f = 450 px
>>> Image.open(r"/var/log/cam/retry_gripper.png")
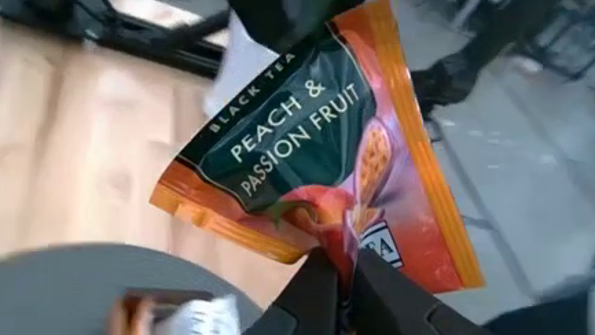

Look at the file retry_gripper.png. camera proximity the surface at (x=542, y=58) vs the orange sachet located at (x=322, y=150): the orange sachet located at (x=322, y=150)
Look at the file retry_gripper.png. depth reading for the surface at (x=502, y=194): 288.1 cm
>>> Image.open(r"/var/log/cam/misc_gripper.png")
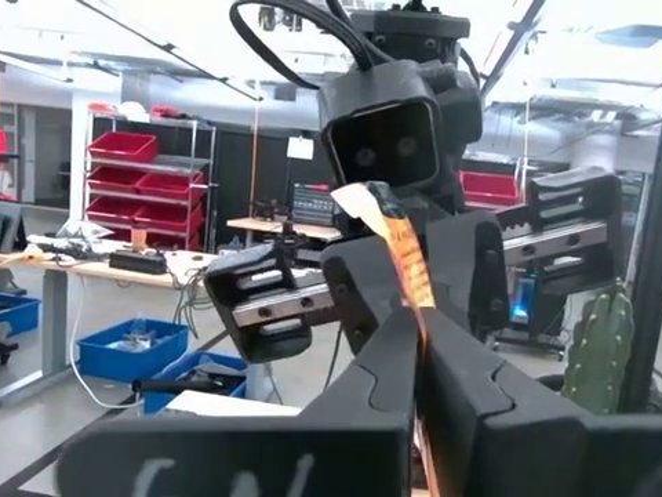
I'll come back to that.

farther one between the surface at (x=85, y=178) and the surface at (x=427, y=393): the surface at (x=85, y=178)
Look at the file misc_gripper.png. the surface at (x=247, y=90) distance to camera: 524.2 cm
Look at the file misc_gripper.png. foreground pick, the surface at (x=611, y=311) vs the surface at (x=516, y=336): the surface at (x=611, y=311)
